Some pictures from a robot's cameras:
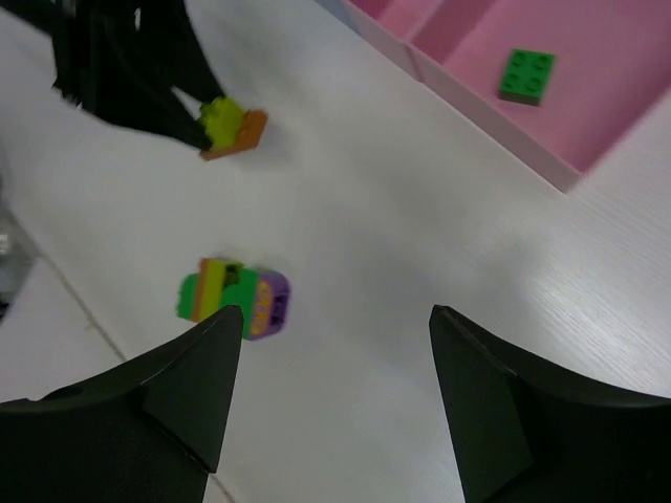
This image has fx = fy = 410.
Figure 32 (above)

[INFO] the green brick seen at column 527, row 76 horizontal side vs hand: Right
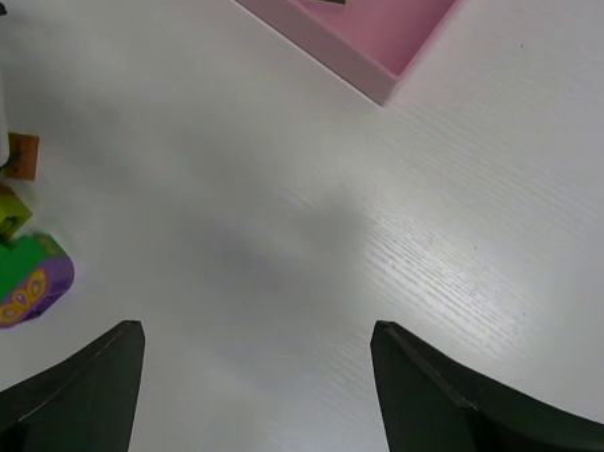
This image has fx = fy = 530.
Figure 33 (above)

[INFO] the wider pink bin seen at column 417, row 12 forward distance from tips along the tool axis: 25 cm
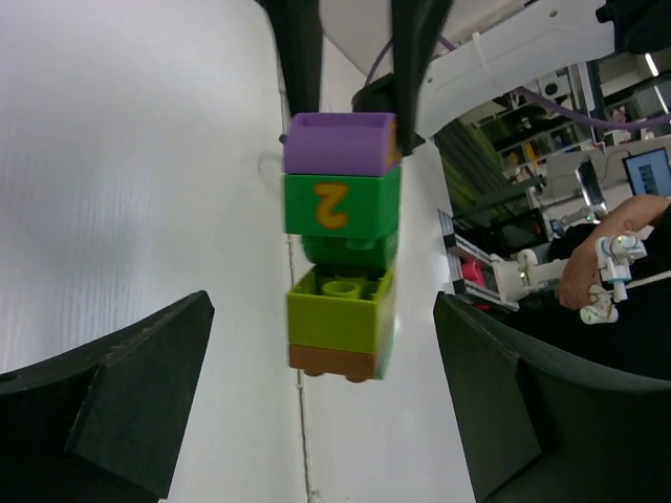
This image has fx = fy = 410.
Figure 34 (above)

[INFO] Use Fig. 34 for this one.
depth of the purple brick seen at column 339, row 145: 12 cm
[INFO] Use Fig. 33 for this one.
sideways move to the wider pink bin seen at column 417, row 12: Right by 10 cm
